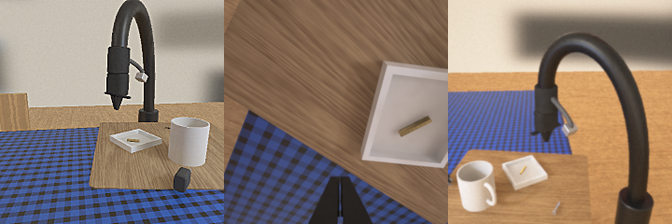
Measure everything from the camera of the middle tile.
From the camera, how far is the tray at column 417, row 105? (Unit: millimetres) 183 millimetres
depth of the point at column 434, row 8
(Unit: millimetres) 141 millimetres
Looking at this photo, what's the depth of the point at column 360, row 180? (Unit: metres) 0.254 metres
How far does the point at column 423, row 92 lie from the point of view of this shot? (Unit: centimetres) 17.5 centimetres
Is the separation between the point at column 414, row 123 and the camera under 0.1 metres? nope
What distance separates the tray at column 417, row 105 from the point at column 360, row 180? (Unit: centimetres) 13.8 centimetres
